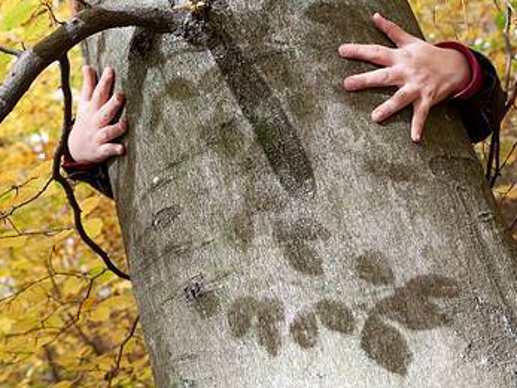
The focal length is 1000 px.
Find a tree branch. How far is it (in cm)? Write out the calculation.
Pixel: (64, 179)
Opposite edges: (61, 57), (121, 278)
Size in the image = √((121 - 61)² + (278 - 57)²) = 229 px
True size ≈ 26.0 cm
Depth = focal length · true size / size in the image = 1000 · 26.0 / 229 = 113.5 cm
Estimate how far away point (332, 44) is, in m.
0.854
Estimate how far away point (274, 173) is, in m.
0.798
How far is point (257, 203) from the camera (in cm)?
79.1
